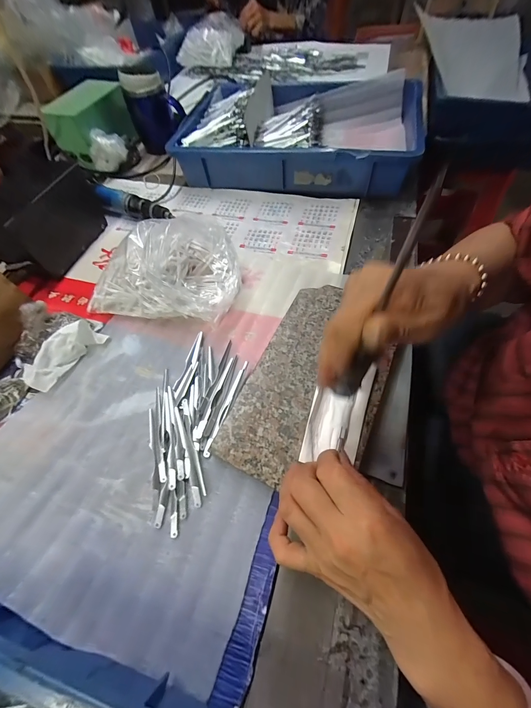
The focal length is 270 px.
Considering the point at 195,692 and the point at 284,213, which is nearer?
the point at 195,692

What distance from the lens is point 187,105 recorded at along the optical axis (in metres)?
0.93

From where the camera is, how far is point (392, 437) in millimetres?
276

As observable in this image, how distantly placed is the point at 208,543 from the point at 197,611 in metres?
0.05

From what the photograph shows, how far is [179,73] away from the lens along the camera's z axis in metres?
0.93

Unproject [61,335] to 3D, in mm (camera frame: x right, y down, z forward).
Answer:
(-255, -23, 343)

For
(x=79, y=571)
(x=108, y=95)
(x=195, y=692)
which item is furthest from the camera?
(x=108, y=95)

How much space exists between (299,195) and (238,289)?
0.27 meters

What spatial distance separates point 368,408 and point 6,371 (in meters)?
0.47

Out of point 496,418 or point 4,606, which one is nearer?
point 4,606

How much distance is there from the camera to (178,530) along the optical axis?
25.7cm

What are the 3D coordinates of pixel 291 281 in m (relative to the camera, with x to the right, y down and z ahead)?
(0.038, -0.108, 0.405)

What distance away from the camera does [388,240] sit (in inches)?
16.70

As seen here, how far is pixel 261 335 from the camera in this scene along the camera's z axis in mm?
363

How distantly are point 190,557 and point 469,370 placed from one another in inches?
15.66

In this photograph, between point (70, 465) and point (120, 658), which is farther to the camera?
point (70, 465)

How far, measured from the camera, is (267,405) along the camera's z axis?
28.1cm

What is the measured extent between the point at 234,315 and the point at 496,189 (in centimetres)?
98.5

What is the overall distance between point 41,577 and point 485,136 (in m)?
1.21

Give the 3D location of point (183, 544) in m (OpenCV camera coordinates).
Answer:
(-0.076, 0.175, 0.252)

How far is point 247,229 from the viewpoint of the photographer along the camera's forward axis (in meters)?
0.48

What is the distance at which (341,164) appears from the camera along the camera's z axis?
1.433 ft

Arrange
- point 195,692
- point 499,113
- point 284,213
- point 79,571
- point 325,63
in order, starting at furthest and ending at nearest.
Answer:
point 325,63
point 499,113
point 284,213
point 79,571
point 195,692
